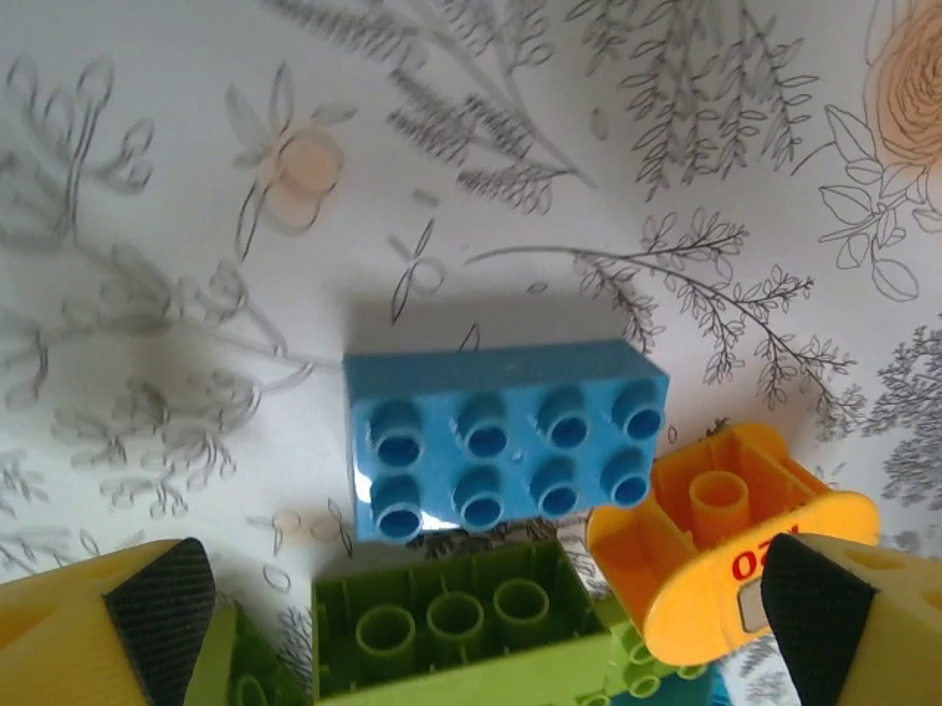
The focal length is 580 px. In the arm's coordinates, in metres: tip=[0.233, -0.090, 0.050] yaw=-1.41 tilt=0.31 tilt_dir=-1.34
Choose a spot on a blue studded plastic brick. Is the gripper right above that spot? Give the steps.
Blue studded plastic brick: pixel (473, 440)
Where the gripper would land: (457, 497)
Error right in the picture ~ 0.004 m
Error up in the picture ~ 0.011 m
Picture right, in the arm's axes = (cos(yaw), sin(yaw)) = (cos(-1.41), sin(-1.41)) = (0.160, -0.987)
Picture up, in the arm's axes = (-sin(yaw), cos(yaw)) = (0.987, 0.160)
Move = error right * picture right + error up * picture up = 0.004 * (0.160, -0.987) + 0.011 * (0.987, 0.160) = (0.011, -0.002) m
Target = tip + move = (0.233, -0.090) + (0.011, -0.002) = (0.244, -0.092) m
Length of the move = sqrt(0.011**2 + (-0.002)**2) = 0.011 m
Lined up (within 0.02 m)? 0.011 < 0.02, so yes
